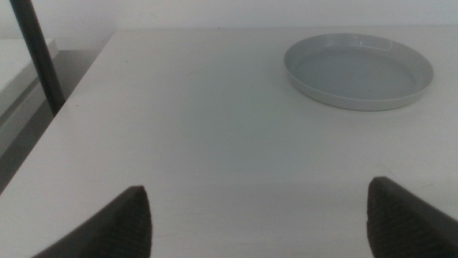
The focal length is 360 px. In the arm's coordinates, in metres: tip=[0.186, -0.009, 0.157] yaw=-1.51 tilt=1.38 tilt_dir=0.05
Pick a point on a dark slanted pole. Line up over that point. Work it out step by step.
Dark slanted pole: at (32, 44)
Going straight down, the gripper lands: below the image
Offset right in the image ~ -0.241 m
Offset up in the image ~ 0.298 m
Image right, in the arm's axes = (cos(yaw), sin(yaw)) = (cos(-1.51), sin(-1.51)) = (0.061, -0.998)
Image up, in the arm's axes = (-sin(yaw), cos(yaw)) = (0.998, 0.061)
Move = offset right * image right + offset up * image up = -0.241 * (0.061, -0.998) + 0.298 * (0.998, 0.061) = (0.283, 0.259) m
Goal = tip + move = (0.186, -0.009) + (0.283, 0.259) = (0.469, 0.250) m
Distance to move = sqrt(0.283**2 + 0.259**2) = 0.384 m
Already lined up (within 0.02 m)? 0.384 >= 0.02, so no
